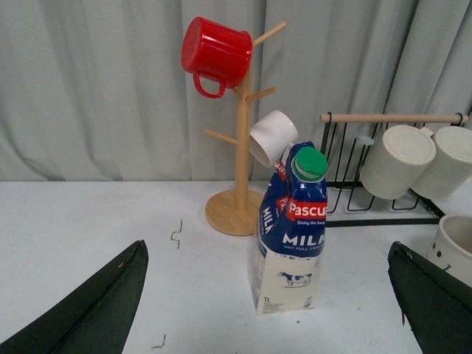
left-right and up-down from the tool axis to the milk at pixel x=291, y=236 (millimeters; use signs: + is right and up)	(45, -119)
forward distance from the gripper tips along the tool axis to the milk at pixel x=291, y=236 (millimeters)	142
